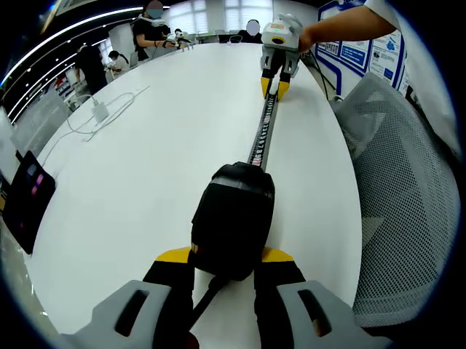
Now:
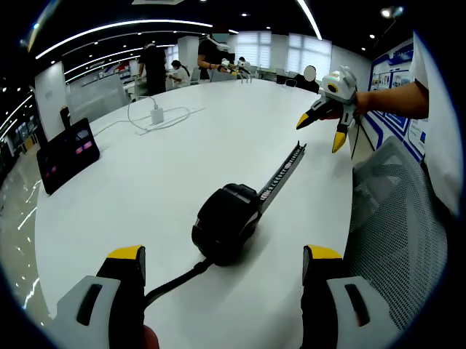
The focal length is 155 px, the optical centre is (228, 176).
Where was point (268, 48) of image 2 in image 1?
[204, 13]
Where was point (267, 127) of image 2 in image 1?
[226, 84]
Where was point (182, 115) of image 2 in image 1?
[127, 101]
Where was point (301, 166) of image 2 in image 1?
[280, 115]
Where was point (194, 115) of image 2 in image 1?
[140, 97]
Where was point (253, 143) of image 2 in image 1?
[217, 104]
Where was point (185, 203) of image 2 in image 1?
[161, 205]
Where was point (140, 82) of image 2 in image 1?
[82, 86]
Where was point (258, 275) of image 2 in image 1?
hidden
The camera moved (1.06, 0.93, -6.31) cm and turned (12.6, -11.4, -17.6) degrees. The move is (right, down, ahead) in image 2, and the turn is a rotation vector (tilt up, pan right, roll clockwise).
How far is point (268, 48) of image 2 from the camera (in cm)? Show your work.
In image 1: (204, 13)
Lens distortion: too large to triangulate
Depth ~ 404.7 cm
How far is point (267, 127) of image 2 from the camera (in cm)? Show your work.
In image 1: (226, 84)
Lens distortion: too large to triangulate
Depth ~ 47.0 cm
